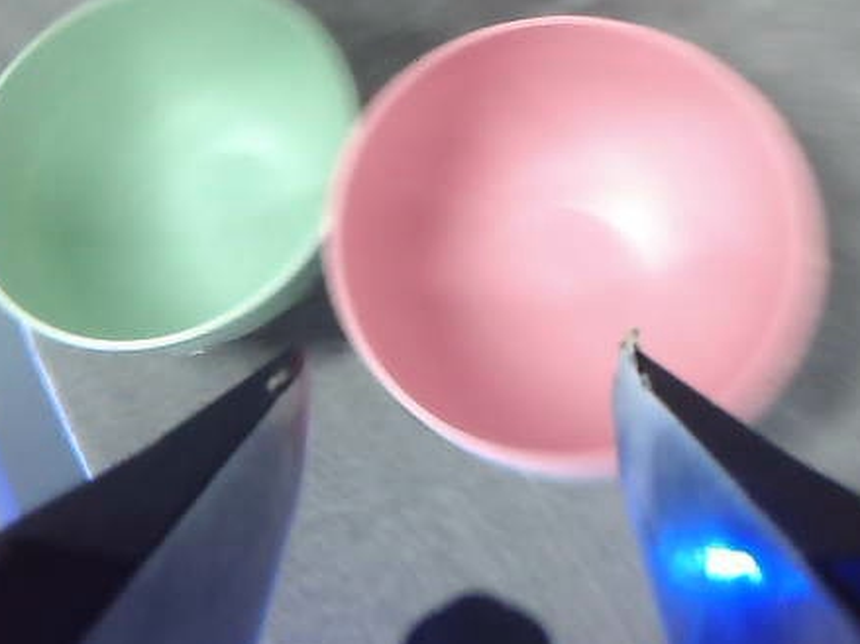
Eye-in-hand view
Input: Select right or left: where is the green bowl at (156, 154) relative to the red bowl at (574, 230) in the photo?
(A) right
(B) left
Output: (B)
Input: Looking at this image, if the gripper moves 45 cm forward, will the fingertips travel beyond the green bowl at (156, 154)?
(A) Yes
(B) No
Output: (A)
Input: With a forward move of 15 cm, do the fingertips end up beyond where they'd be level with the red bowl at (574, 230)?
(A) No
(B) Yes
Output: (A)
